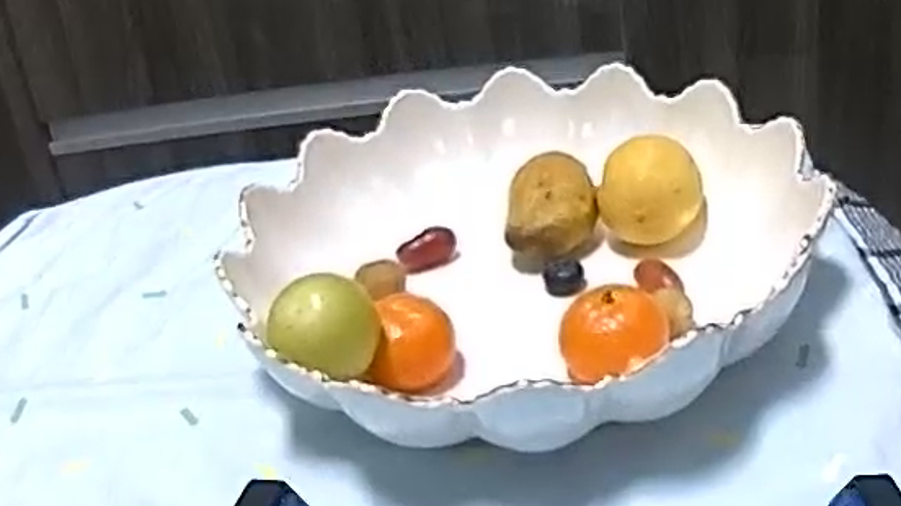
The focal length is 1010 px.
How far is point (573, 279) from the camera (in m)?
0.49
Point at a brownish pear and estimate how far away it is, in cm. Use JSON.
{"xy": [547, 204], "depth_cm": 50.9}
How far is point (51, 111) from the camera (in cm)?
90.2
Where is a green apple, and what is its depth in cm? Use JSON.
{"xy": [325, 319], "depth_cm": 39.6}
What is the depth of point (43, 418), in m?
0.45
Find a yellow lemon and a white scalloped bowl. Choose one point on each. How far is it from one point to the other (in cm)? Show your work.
Yellow lemon: pixel (648, 190), depth ~ 49.5 cm
White scalloped bowl: pixel (304, 190), depth ~ 52.0 cm
Offset in the image plane ~ 17.9 cm
Depth offset = 52.0 - 49.5 = 2.5 cm
Distance = sqrt(offset in the image plane**2 + depth offset**2) = sqrt(17.9**2 + 2.5**2) = 18.1 cm
